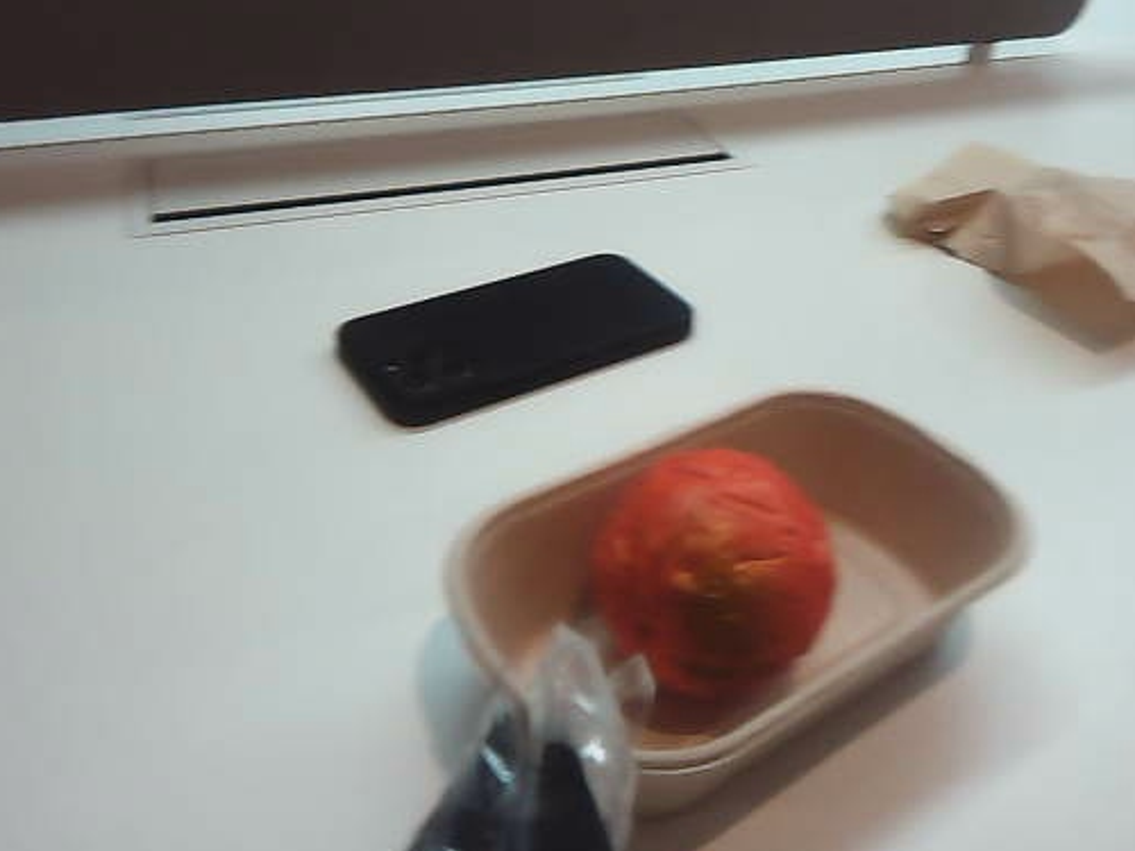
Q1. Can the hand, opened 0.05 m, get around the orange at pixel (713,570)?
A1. Nope.

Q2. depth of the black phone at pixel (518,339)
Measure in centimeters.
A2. 48.6 cm.

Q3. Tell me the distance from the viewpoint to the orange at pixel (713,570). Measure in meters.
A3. 0.293 m.

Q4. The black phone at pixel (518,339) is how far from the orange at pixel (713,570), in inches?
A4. 8.6 in.

